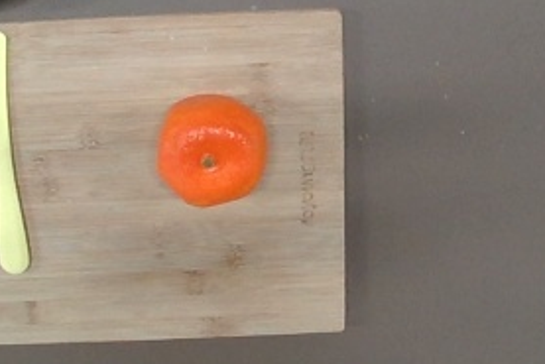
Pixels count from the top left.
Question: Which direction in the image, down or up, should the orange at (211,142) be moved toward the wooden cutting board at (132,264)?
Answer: down

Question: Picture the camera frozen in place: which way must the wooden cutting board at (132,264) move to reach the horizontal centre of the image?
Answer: right

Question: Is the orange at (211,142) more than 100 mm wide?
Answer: no

